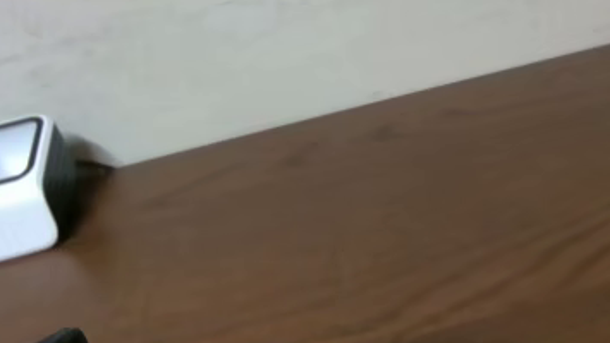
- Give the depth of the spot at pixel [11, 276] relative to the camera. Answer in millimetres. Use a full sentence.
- The spot at pixel [11, 276] is at a depth of 489 mm.
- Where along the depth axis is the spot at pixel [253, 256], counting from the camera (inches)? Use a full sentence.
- Relative to the camera, the spot at pixel [253, 256] sits at a depth of 16.6 in.
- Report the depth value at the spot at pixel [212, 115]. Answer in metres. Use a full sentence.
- From the viewpoint of this photo, the spot at pixel [212, 115] is 0.599 m away.
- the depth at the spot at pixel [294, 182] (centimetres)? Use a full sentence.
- From the viewpoint of this photo, the spot at pixel [294, 182] is 49.7 cm away.
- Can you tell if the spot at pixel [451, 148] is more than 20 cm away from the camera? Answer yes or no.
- Yes.
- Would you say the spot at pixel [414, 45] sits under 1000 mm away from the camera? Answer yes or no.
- Yes.
